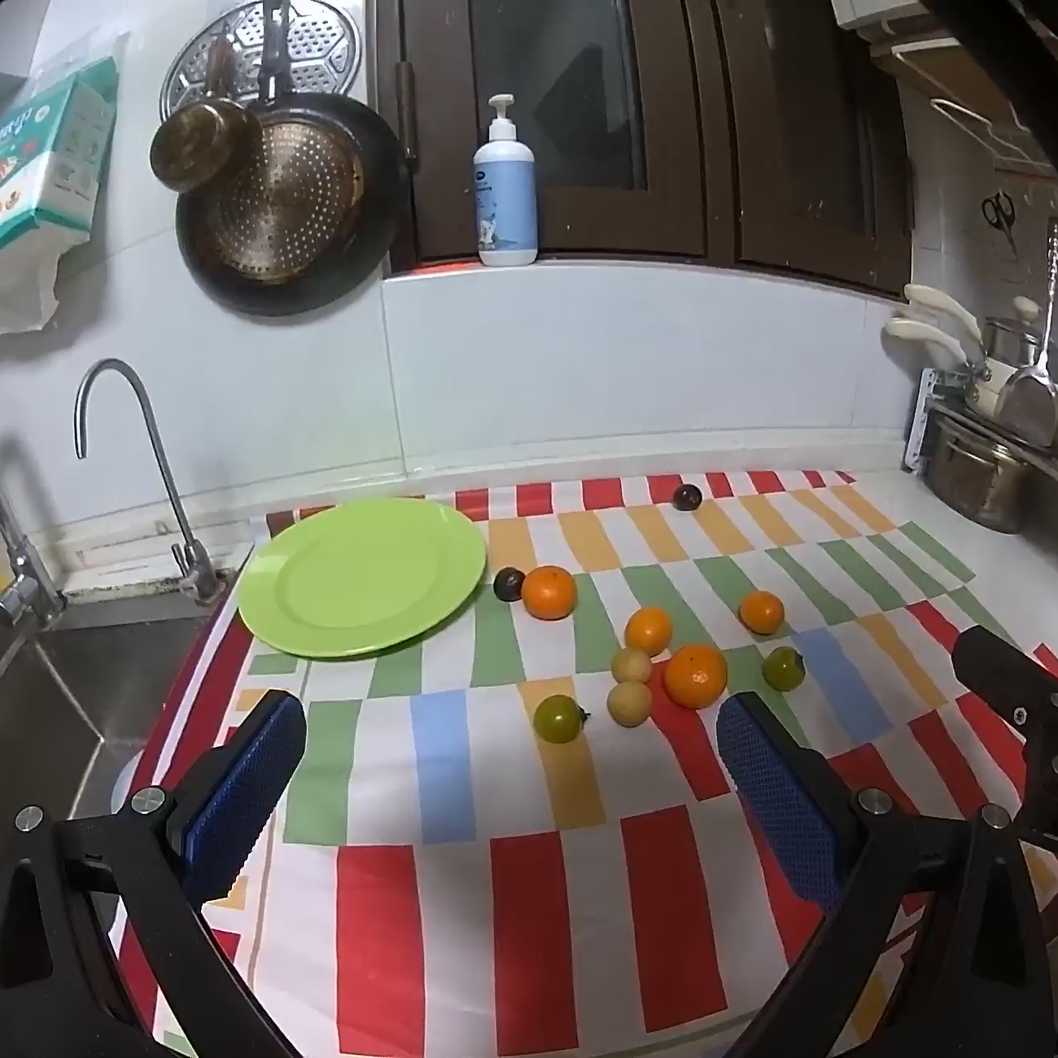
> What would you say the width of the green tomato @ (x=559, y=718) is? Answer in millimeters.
About 28mm
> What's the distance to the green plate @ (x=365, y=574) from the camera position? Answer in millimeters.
About 423mm
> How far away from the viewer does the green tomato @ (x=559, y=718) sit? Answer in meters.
About 0.269m
